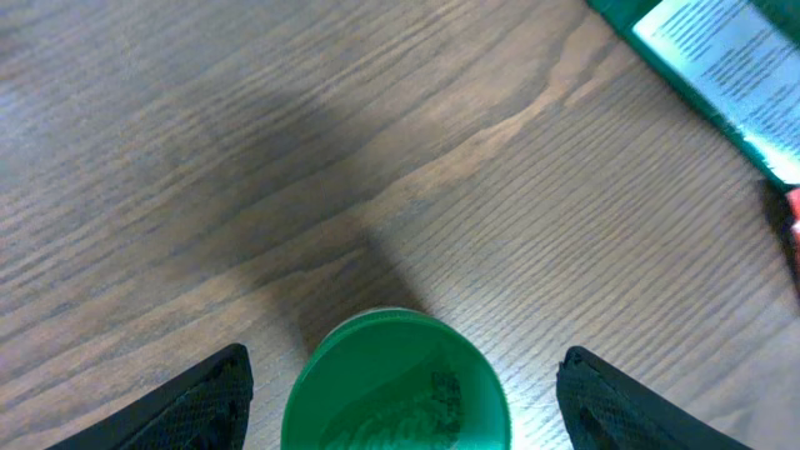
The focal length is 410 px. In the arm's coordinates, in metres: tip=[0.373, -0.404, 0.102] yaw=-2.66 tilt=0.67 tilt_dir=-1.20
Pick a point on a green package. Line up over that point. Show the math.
Green package: at (718, 44)
Going straight down, the gripper lands at: (394, 361)
Error right in the image ≈ 0.183 m
Error up in the image ≈ 0.160 m
Image right, in the arm's axes = (cos(yaw), sin(yaw)) = (cos(-2.66), sin(-2.66)) = (-0.886, -0.463)
Image up, in the arm's axes = (-sin(yaw), cos(yaw)) = (0.463, -0.886)
Move = error right * image right + error up * image up = 0.183 * (-0.886, -0.463) + 0.160 * (0.463, -0.886) = (-0.088, -0.226) m
New position = tip + move = (0.373, -0.404) + (-0.088, -0.226) = (0.285, -0.630) m
Length of the move = sqrt((-0.088)^2 + (-0.226)^2) = 0.243 m
Lined up before the move (within 0.02 m)? 0.243 >= 0.02, so no
